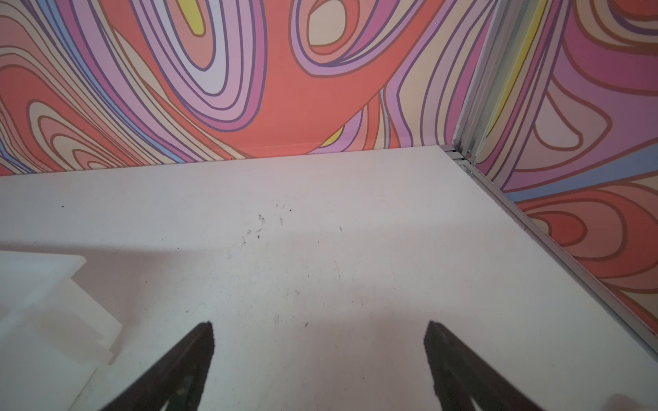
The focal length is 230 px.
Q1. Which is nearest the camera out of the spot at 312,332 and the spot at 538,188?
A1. spot at 312,332

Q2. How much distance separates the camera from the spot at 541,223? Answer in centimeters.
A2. 32.4

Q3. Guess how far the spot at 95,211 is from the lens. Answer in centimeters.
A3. 32.4

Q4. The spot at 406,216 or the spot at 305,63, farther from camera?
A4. spot at 305,63

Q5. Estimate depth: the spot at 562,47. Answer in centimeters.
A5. 28.3

